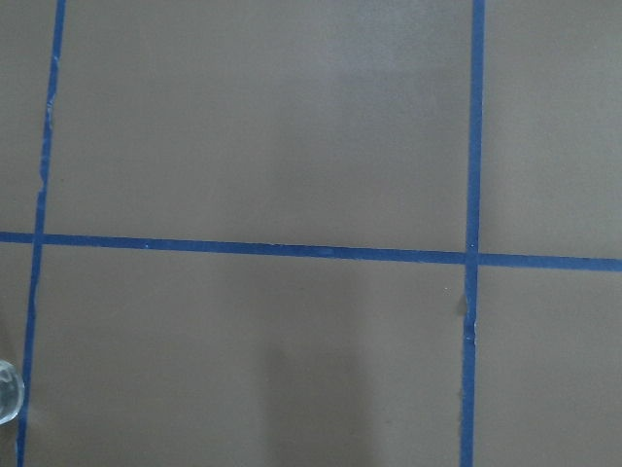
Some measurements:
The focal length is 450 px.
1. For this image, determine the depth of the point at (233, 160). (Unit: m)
0.410 m.
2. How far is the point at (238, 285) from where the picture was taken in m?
0.402 m.
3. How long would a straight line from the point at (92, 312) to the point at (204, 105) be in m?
0.220 m.
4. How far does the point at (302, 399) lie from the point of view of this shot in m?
0.388 m.
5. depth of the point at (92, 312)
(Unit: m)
0.420 m.
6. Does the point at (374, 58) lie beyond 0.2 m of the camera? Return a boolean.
True
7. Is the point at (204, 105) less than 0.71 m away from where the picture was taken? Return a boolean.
True
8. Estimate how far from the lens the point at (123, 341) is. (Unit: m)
0.414 m.
